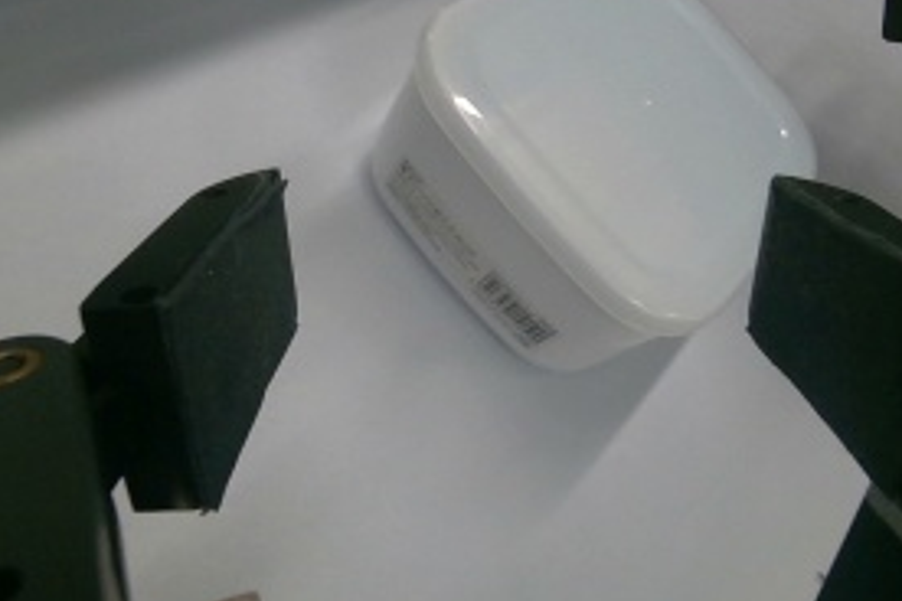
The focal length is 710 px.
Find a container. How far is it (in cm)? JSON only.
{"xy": [593, 148], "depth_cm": 19.4}
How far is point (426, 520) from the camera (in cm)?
19.4
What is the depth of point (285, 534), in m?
0.177
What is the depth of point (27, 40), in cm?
20.4
